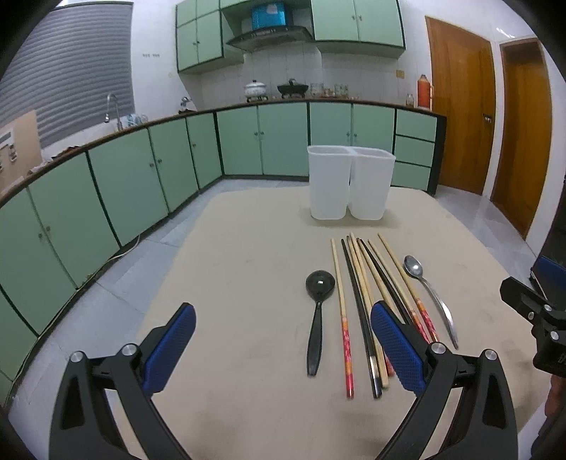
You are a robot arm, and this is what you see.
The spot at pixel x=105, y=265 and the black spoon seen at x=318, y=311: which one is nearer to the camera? black spoon seen at x=318, y=311
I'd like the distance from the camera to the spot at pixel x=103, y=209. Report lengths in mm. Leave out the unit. 993
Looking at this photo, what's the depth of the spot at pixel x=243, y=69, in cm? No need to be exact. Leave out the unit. 193
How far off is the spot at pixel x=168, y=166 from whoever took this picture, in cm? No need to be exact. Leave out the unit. 144
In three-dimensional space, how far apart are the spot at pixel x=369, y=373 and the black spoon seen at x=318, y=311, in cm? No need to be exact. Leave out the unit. 9
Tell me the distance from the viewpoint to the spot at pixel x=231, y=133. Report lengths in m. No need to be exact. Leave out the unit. 1.94
